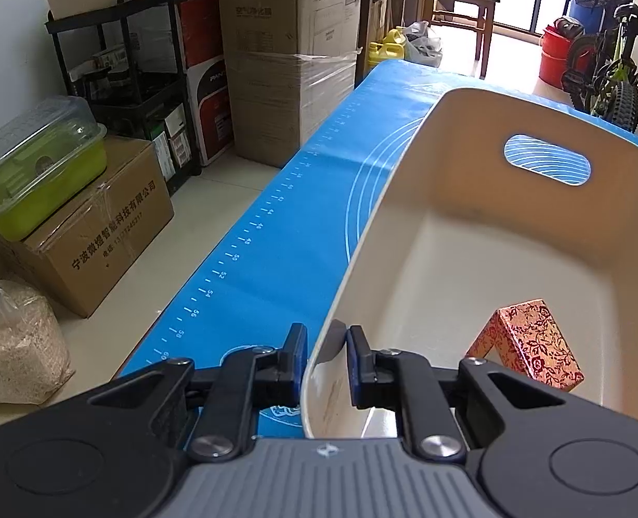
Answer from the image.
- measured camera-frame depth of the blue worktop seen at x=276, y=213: 13 in
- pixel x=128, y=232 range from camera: 33 in
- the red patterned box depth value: 7 in
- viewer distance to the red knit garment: Not in this picture
